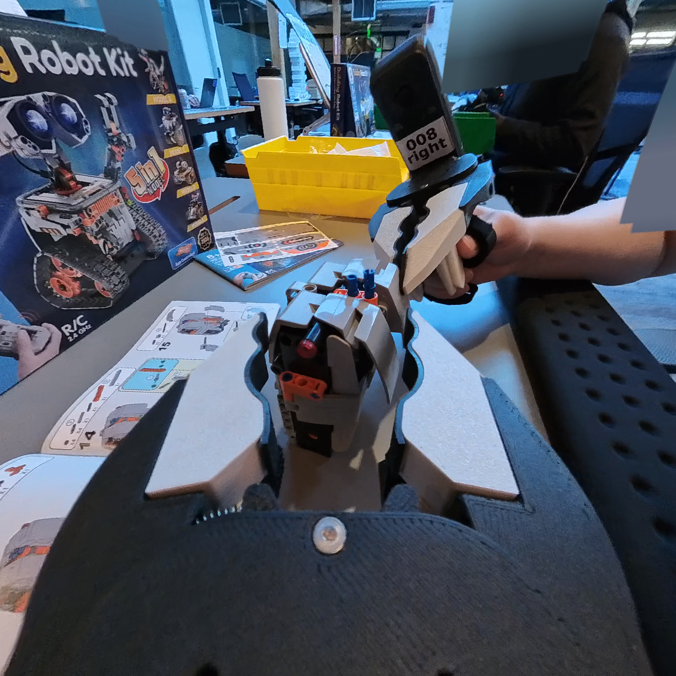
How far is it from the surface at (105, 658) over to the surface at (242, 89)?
~508 cm
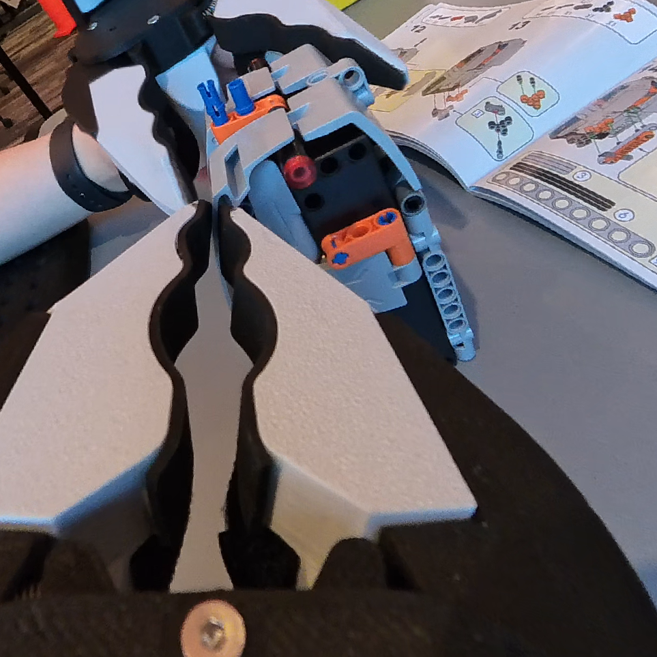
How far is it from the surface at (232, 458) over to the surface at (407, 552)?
~17 cm
